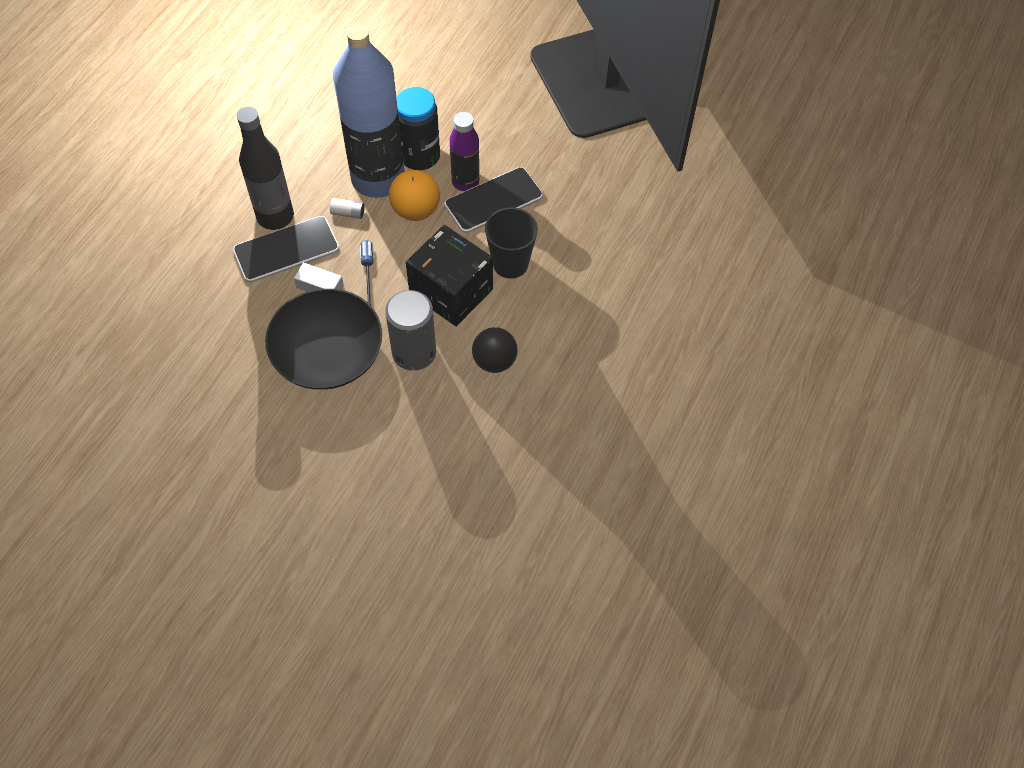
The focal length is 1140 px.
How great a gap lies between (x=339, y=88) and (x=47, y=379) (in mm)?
601

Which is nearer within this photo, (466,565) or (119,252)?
(466,565)

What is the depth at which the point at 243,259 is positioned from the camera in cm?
175.8

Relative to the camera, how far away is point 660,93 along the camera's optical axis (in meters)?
1.69

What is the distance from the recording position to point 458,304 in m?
1.67

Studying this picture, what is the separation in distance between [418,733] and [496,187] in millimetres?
864

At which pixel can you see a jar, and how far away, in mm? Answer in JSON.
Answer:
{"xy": [418, 128], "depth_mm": 1762}

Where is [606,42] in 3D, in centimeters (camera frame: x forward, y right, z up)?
(183.3, 15.3, 55.1)

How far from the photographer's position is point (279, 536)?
1.55m

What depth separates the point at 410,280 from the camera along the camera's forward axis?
5.579 ft

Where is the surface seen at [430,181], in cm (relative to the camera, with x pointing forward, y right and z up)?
(176.3, -12.7, 31.5)

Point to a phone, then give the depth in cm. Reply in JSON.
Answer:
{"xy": [493, 198], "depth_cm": 182.1}

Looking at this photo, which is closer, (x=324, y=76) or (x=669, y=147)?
(x=669, y=147)

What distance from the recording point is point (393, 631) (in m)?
1.49

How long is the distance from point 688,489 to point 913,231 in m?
0.60

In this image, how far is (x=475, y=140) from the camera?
175.0 cm

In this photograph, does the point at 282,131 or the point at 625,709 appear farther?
the point at 282,131

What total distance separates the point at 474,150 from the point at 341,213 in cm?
23.3

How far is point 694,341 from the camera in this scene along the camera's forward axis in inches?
67.16
